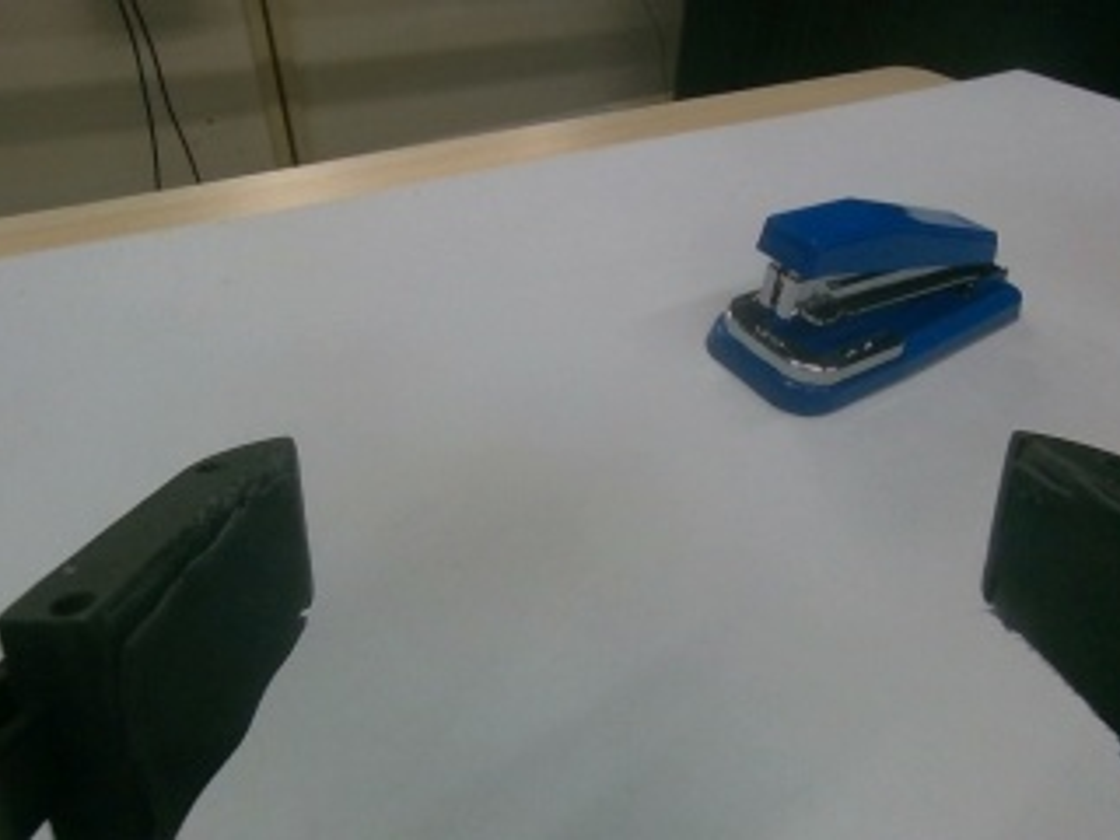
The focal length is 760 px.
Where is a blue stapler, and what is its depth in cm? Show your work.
Location: (887, 288)
Edge pixels: (716, 356), (979, 225)
Span in the image = √((979 - 716)² + (356 - 225)²) = 294 px
Physical span ≈ 11.3 cm
Distance from the camera = focal length · physical span / span in the image = 760 · 11.3 / 294 = 29.2 cm
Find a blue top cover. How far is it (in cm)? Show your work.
Location: (841, 236)
Edge pixels: (873, 205), (879, 271)
Span in the image = √((879 - 873)² + (271 - 205)²) = 66 px
Physical span ≈ 2.3 cm
Distance from the camera = focal length · physical span / span in the image = 760 · 2.3 / 66 = 26.5 cm
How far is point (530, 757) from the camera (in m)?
0.167
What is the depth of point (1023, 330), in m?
0.306
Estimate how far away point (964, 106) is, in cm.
50.5
